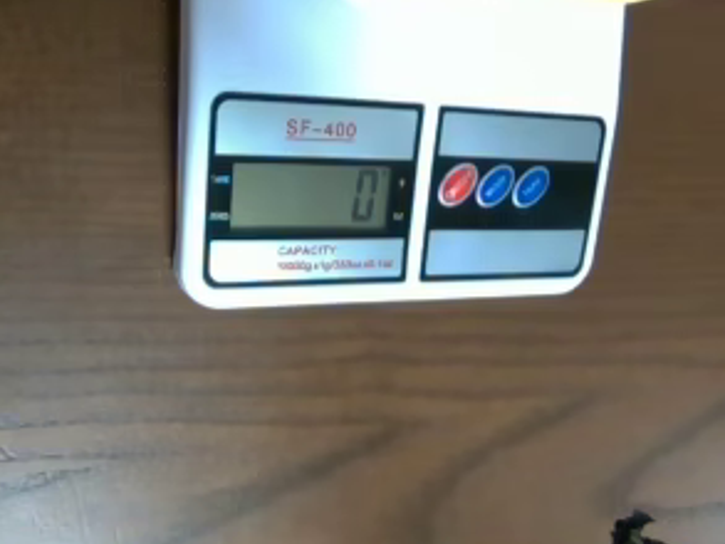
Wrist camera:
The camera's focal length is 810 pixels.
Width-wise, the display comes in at 1.9 cm.
